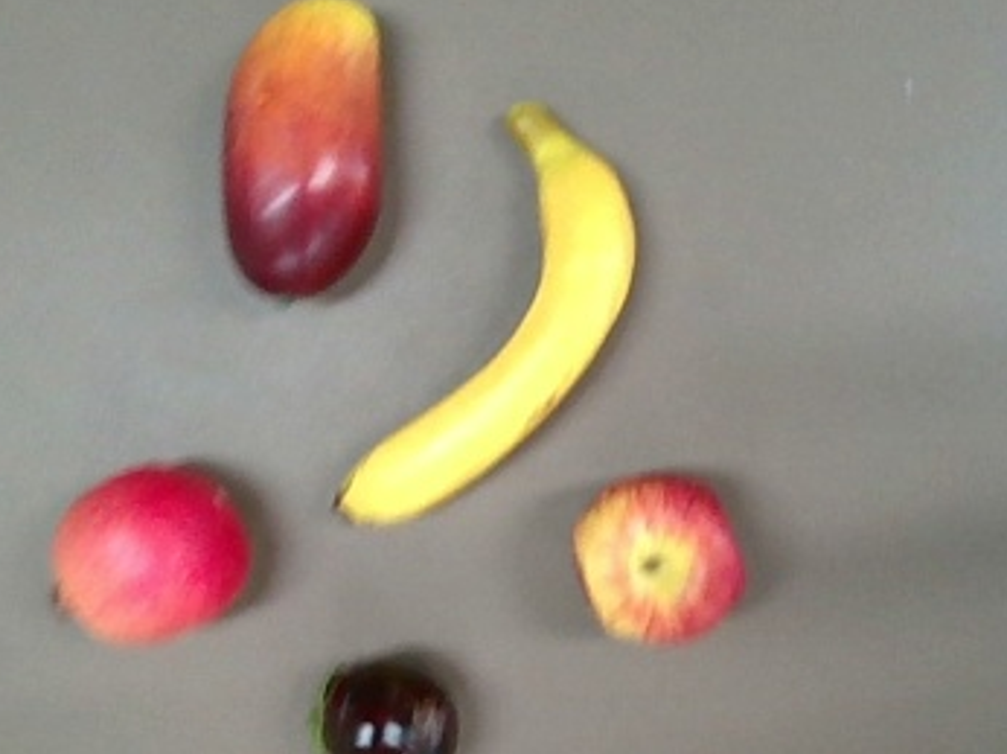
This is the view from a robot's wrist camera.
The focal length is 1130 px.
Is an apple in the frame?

yep

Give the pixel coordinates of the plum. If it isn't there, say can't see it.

(385, 726)

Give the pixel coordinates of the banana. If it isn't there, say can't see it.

(522, 342)

